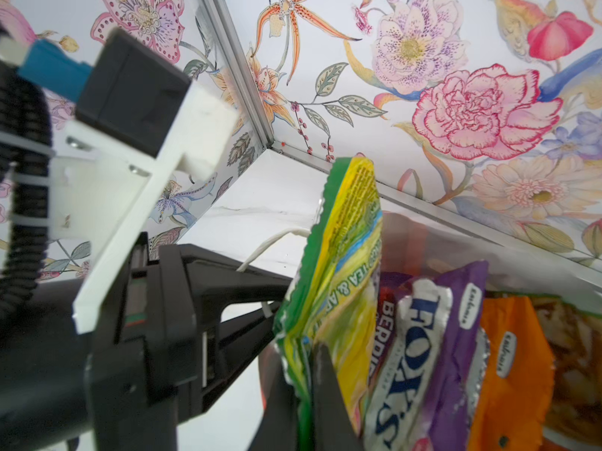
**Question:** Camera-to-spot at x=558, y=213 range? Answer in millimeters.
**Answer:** 347 mm

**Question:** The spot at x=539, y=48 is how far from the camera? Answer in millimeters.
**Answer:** 245 mm

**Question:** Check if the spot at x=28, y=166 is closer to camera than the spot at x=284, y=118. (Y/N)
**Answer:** Y

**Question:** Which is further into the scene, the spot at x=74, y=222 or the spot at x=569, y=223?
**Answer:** the spot at x=569, y=223

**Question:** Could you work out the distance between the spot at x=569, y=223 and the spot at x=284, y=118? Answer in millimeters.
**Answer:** 522 mm

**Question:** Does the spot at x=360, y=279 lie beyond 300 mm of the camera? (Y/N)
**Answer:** N

